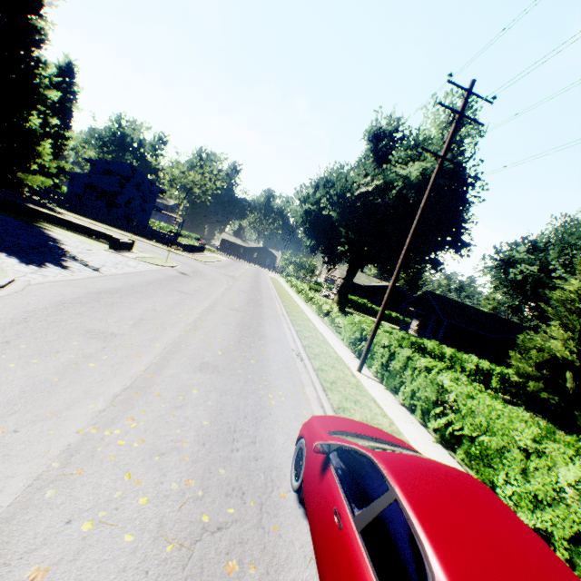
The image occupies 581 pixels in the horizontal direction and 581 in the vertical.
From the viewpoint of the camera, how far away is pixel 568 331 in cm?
1620

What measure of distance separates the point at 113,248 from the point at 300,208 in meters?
20.2

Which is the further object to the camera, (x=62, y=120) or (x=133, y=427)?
(x=62, y=120)

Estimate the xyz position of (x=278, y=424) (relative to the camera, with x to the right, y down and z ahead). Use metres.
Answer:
(-0.25, 2.78, 6.03)

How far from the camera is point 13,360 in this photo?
4973 mm

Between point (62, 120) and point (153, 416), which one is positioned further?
point (62, 120)

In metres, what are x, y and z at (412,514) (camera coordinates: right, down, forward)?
(1.00, 1.84, 2.39)

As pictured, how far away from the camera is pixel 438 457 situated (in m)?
6.94

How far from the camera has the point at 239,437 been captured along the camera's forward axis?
5152 mm

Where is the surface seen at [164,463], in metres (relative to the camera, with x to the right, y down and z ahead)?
(-1.73, 2.39, 4.01)

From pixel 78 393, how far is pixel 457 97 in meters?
31.3

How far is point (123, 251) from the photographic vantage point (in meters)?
20.9

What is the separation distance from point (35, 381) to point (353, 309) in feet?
150

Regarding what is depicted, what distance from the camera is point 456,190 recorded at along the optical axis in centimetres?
3119

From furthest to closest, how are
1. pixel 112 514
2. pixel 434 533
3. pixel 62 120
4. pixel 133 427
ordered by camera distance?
pixel 62 120, pixel 133 427, pixel 112 514, pixel 434 533

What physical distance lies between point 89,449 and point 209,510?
1756 millimetres

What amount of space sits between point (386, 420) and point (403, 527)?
605 cm

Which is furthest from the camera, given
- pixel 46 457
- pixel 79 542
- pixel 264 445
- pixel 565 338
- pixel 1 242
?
pixel 565 338

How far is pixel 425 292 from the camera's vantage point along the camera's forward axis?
31469 millimetres

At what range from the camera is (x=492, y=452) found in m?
6.14

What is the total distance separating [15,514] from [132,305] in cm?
795

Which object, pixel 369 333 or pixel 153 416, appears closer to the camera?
pixel 153 416

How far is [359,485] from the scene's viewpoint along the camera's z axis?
3010mm
